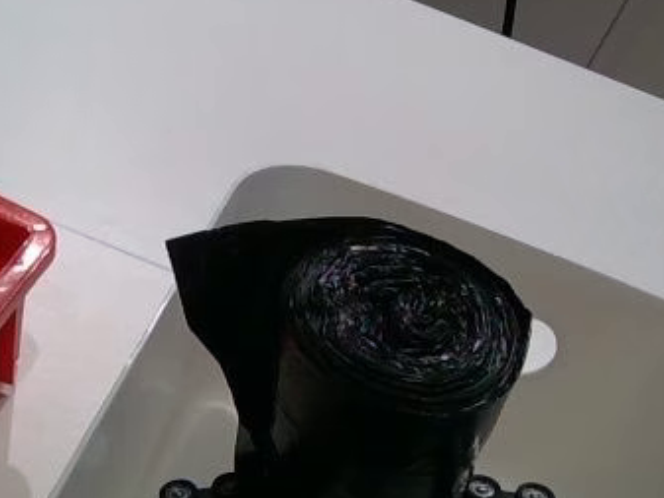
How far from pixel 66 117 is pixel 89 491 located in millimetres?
321

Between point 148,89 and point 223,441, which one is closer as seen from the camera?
point 223,441

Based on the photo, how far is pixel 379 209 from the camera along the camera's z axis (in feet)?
0.934

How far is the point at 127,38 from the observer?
0.549m

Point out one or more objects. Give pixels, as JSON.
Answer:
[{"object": "black roll", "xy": [389, 374]}]

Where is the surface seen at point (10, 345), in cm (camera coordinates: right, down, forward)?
(-12.4, 3.7, 29.4)

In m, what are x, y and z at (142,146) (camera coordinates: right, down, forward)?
(-0.116, -0.063, 0.469)

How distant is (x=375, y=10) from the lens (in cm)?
70.9

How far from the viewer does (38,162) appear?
42.7 cm

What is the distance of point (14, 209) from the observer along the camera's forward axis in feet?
0.933

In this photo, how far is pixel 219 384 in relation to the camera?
329 millimetres

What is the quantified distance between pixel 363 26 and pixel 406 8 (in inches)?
3.12

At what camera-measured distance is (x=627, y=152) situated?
2.240ft

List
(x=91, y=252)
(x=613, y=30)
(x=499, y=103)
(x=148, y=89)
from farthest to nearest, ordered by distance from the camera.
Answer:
(x=613, y=30) > (x=499, y=103) > (x=148, y=89) > (x=91, y=252)

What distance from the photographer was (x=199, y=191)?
45.5 centimetres

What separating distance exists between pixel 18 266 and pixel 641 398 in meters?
0.240

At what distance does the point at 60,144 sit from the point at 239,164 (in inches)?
4.32

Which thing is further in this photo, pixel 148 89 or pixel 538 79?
pixel 538 79
